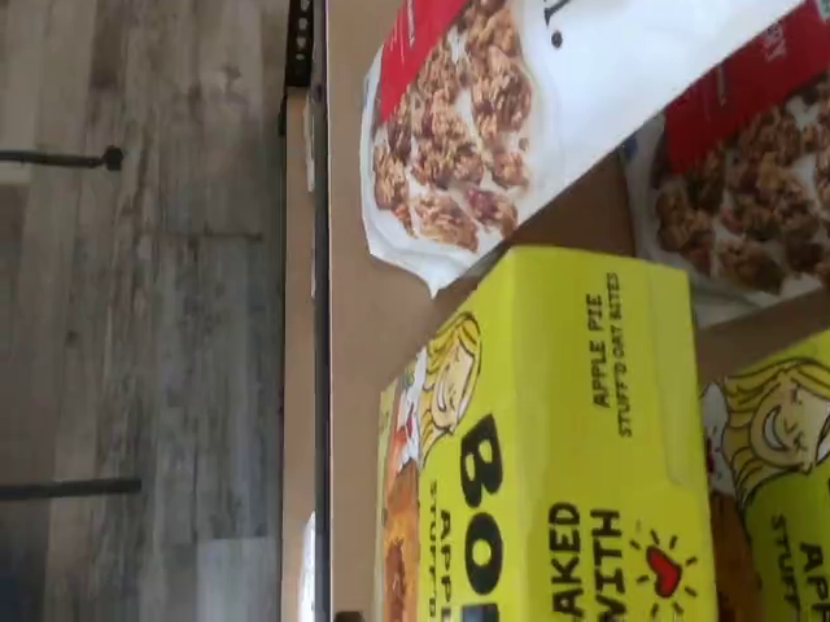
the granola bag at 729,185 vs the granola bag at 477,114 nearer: the granola bag at 477,114
